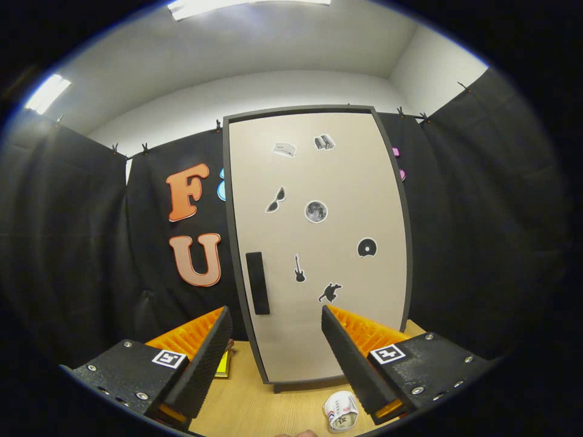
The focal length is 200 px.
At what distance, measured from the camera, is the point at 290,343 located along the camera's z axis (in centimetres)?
42.2

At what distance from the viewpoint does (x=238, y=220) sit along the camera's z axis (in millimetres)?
435

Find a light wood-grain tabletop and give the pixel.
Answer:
(260, 409)

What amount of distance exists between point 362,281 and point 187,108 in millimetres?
1698

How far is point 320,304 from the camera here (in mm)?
420

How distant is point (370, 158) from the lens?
1.329ft

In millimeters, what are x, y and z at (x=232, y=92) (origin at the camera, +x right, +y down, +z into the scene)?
(-436, -1144, 1209)

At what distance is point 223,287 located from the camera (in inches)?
34.88

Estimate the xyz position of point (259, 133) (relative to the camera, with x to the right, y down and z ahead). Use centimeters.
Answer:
(-7.2, -22.8, 41.9)

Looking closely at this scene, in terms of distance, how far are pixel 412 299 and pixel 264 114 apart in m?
1.209

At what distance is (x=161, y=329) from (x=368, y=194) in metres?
1.233

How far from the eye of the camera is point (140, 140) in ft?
3.680

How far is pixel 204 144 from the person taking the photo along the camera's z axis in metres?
0.983

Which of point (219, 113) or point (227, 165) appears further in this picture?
point (219, 113)

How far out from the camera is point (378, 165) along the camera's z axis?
1.321 feet

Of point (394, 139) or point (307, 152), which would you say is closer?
point (307, 152)

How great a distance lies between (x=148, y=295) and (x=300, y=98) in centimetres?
177.6

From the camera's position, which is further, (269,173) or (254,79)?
(254,79)

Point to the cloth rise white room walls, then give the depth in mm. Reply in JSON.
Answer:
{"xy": [271, 91], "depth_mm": 1217}
